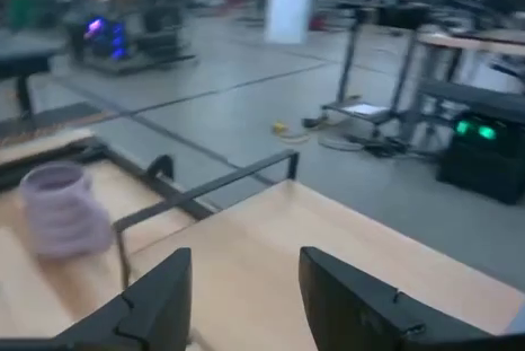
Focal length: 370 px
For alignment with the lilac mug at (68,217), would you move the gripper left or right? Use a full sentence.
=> Relative to my fingers, the lilac mug at (68,217) is on my left.
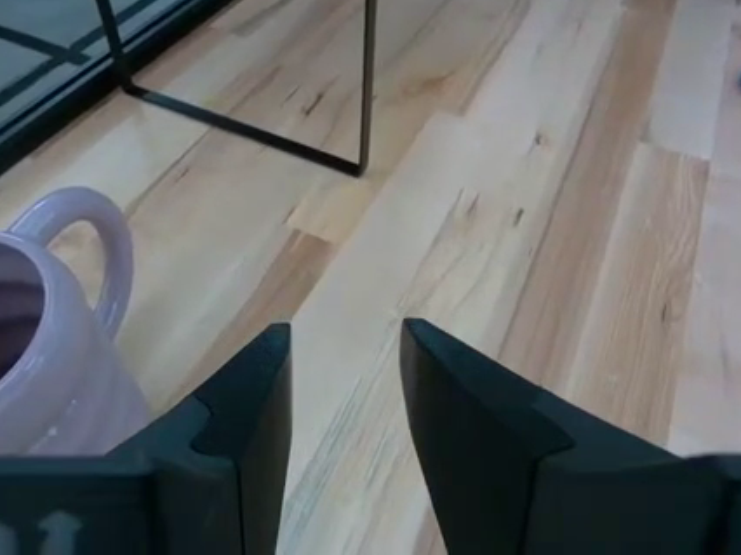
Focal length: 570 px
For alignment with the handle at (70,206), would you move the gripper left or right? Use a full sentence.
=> Relative to my fingers, the handle at (70,206) is on my left.
